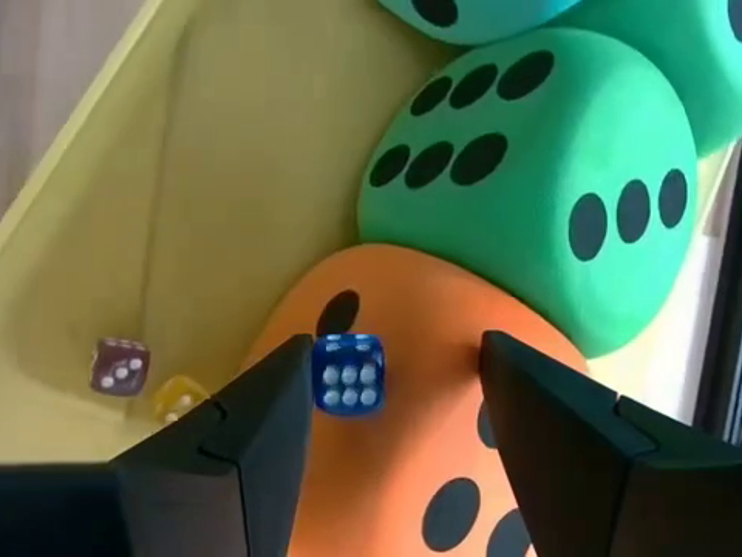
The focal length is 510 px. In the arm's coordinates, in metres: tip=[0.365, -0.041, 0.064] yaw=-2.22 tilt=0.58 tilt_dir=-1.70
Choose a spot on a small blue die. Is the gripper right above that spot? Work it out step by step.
Small blue die: pixel (350, 373)
Going straight down, the gripper lands at: (402, 363)
Offset right in the picture ~ -0.014 m
Offset up in the picture ~ 0.001 m
Picture right, in the arm's axes = (cos(yaw), sin(yaw)) = (cos(-2.22), sin(-2.22)) = (-0.605, -0.797)
Picture up, in the arm's axes = (-sin(yaw), cos(yaw)) = (0.797, -0.605)
Move = offset right * picture right + offset up * picture up = -0.014 * (-0.605, -0.797) + 0.001 * (0.797, -0.605) = (0.009, 0.011) m
New position = tip + move = (0.365, -0.041) + (0.009, 0.011) = (0.374, -0.030) m
Distance to move = sqrt(0.009**2 + 0.011**2) = 0.014 m
Lined up (within 0.02 m)? 0.014 < 0.02, so yes
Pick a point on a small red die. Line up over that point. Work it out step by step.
Small red die: pixel (115, 367)
Going straight down, the gripper lands at: (402, 363)
Offset right in the picture ~ -0.052 m
Offset up in the picture ~ -0.009 m
Picture right, in the arm's axes = (cos(yaw), sin(yaw)) = (cos(-2.22), sin(-2.22)) = (-0.605, -0.797)
Picture up, in the arm's axes = (-sin(yaw), cos(yaw)) = (0.797, -0.605)
Move = offset right * picture right + offset up * picture up = -0.052 * (-0.605, -0.797) + (-0.009) * (0.797, -0.605) = (0.024, 0.047) m
New position = tip + move = (0.365, -0.041) + (0.024, 0.047) = (0.389, 0.006) m
Distance to move = sqrt(0.024**2 + 0.047**2) = 0.053 m
Lined up already (within 0.02 m)? 0.053 >= 0.02, so no
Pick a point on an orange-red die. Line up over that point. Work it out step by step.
Orange-red die: pixel (379, 463)
Going straight down, the gripper lands at: (402, 363)
Offset right in the picture ~ -0.007 m
Offset up in the picture ~ -0.020 m
Picture right, in the arm's axes = (cos(yaw), sin(yaw)) = (cos(-2.22), sin(-2.22)) = (-0.605, -0.797)
Picture up, in the arm's axes = (-sin(yaw), cos(yaw)) = (0.797, -0.605)
Move = offset right * picture right + offset up * picture up = -0.007 * (-0.605, -0.797) + (-0.020) * (0.797, -0.605) = (-0.012, 0.018) m
New position = tip + move = (0.365, -0.041) + (-0.012, 0.018) = (0.353, -0.023) m
Distance to move = sqrt((-0.012)**2 + 0.018**2) = 0.022 m
Lined up already (within 0.02 m)? 0.022 >= 0.02, so no
